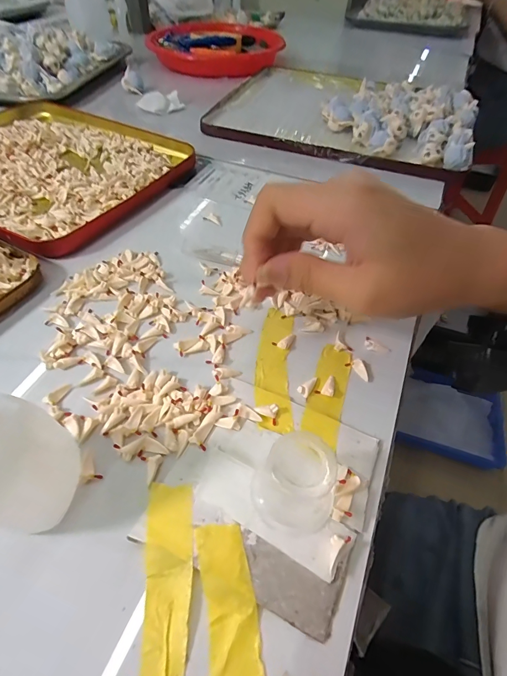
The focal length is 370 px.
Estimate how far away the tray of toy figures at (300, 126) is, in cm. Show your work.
Edge pixels: (203, 116), (468, 170)
Physical span ≈ 34.1 cm
Span in the image = √((468 − 203)² + (170 − 116)²) = 270 px
Distance = focal length × physical span ÷ span in the image = 370 × 34.1 ÷ 270 = 46.7 cm
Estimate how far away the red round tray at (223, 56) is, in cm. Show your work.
Edge pixels: (146, 46), (285, 46)
Physical span ≈ 23.7 cm
Span in the image = 285 − 146 = 139 px
Distance = focal length × physical span ÷ span in the image = 370 × 23.7 ÷ 139 = 63.1 cm
